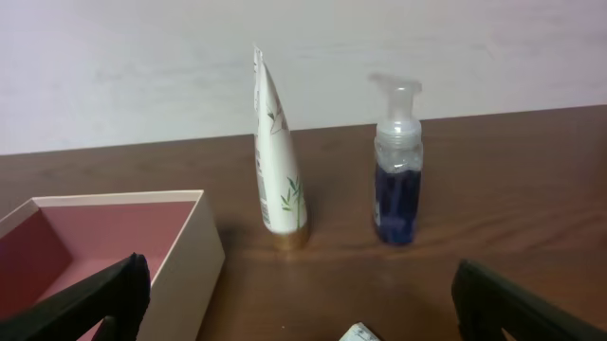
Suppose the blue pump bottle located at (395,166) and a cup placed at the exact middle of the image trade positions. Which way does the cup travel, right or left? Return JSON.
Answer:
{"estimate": "right"}
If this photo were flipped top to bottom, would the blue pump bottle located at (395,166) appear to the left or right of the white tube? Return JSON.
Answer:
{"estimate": "right"}
